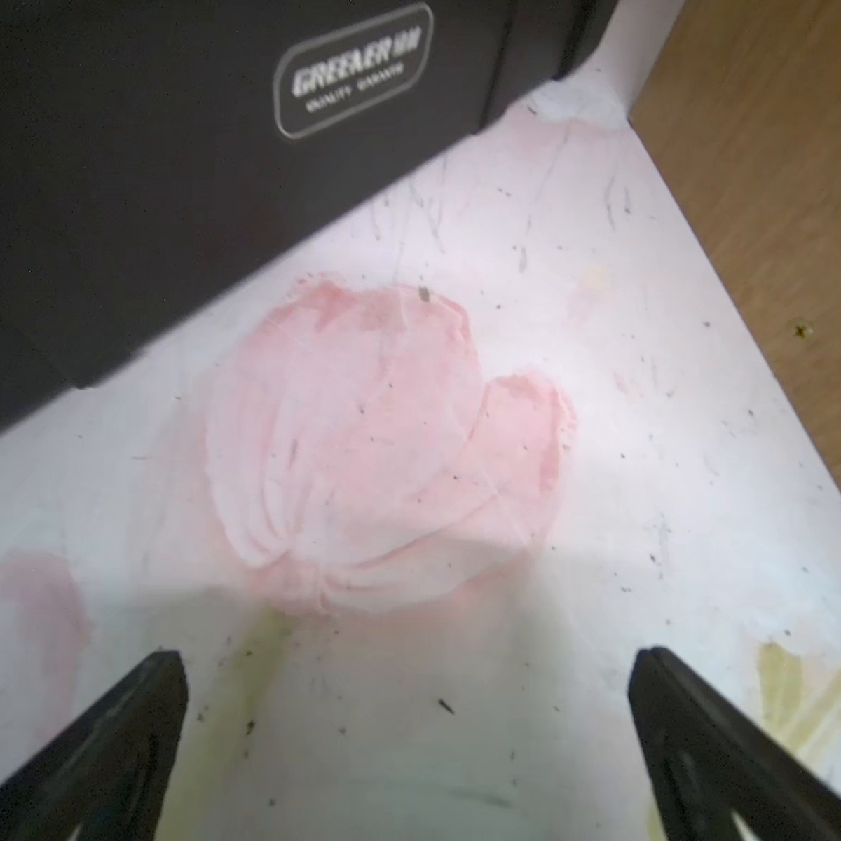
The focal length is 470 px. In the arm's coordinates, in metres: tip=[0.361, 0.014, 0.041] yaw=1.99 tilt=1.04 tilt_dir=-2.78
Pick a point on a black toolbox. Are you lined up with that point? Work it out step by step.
Black toolbox: pixel (109, 183)
Spot straight below the gripper: (400, 685)
Offset right in the picture ≈ -0.067 m
Offset up in the picture ≈ 0.085 m
Picture right, in the arm's axes = (cos(yaw), sin(yaw)) = (cos(1.99), sin(1.99)) = (-0.407, 0.913)
Picture up, in the arm's axes = (-sin(yaw), cos(yaw)) = (-0.913, -0.407)
Move = offset right * picture right + offset up * picture up = -0.067 * (-0.407, 0.913) + 0.085 * (-0.913, -0.407) = (-0.050, -0.096) m
Goal = tip + move = (0.361, 0.014) + (-0.050, -0.096) = (0.311, -0.082) m
Distance to move = sqrt((-0.050)^2 + (-0.096)^2) = 0.108 m
Lined up (within 0.02 m)? 0.108 >= 0.02, so no
